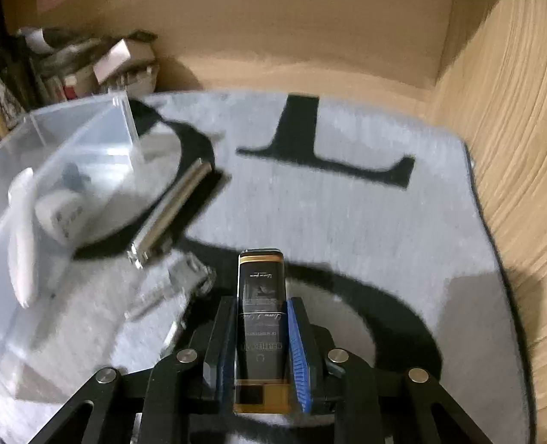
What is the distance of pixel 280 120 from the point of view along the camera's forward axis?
0.285 m

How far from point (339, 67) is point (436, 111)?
154 millimetres

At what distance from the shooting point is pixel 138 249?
161 millimetres

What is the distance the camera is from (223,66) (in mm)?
356

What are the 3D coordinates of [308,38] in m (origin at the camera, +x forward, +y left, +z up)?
(0.308, -0.052, 0.261)

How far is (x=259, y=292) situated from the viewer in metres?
0.118

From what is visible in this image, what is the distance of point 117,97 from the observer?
18.1 cm

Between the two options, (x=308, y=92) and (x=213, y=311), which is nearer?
(x=213, y=311)

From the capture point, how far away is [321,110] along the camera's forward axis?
0.298 meters

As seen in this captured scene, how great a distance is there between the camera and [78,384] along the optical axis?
104 mm

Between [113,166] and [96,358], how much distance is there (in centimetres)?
19.0

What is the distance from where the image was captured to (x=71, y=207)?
15.7 centimetres

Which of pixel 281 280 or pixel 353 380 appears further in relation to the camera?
pixel 281 280

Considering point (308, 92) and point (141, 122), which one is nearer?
point (141, 122)

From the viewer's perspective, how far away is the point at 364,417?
0.050m

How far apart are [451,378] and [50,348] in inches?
10.27

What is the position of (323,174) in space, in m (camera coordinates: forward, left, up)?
(0.229, -0.044, 0.042)

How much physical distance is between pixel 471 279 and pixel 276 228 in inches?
6.22

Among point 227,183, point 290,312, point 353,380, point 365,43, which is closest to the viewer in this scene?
point 353,380

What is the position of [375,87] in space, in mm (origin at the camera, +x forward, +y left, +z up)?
(340, -154, 204)

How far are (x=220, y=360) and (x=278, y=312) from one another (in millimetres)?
43

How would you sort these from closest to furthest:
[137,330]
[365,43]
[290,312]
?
[290,312] → [137,330] → [365,43]
